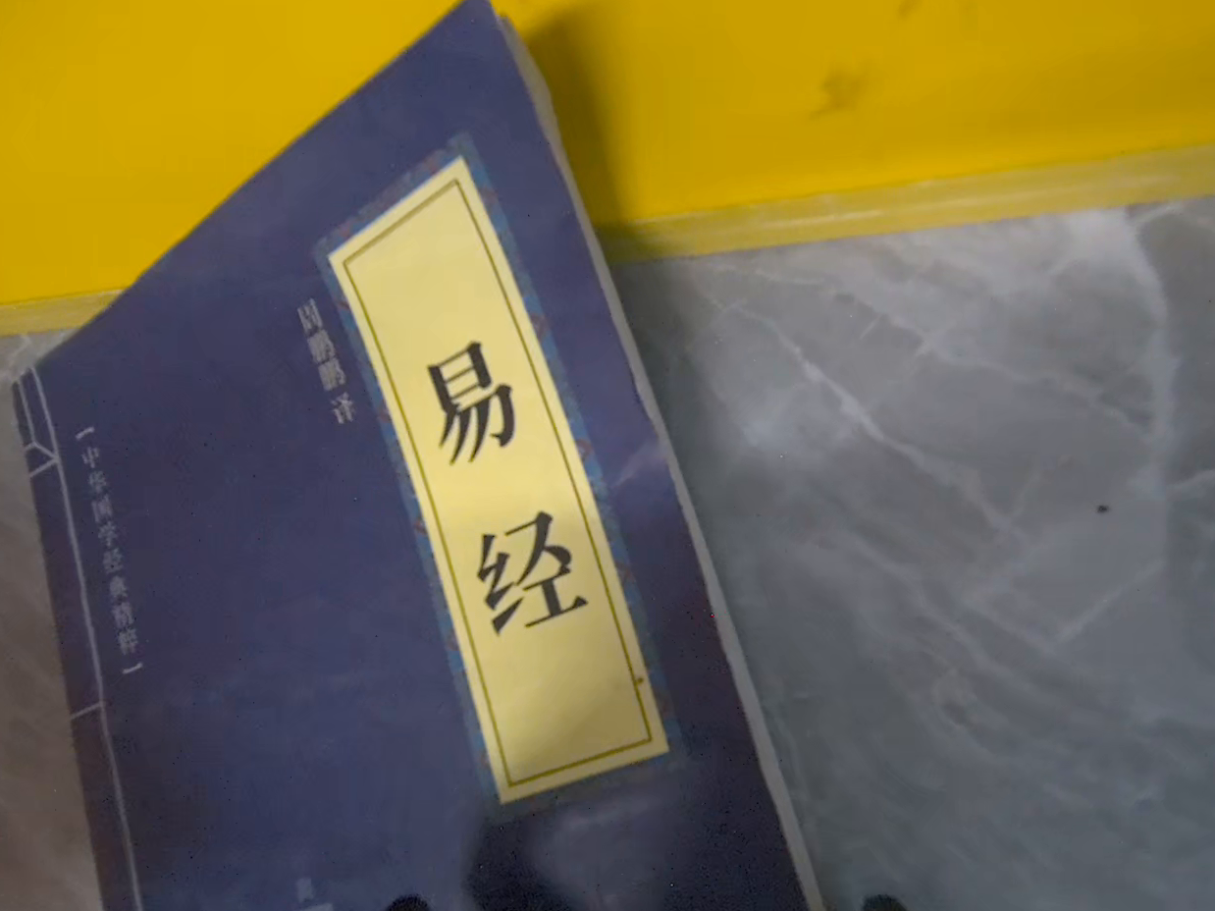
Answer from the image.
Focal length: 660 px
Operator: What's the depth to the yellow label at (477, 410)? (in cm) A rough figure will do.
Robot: Around 11 cm
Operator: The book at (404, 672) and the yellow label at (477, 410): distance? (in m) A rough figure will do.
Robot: Around 0.04 m
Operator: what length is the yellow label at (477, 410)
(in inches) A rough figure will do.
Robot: Around 4 in
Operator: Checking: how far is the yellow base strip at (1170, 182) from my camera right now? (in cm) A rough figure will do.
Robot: Around 10 cm
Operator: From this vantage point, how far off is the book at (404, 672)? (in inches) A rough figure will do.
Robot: Around 4 in
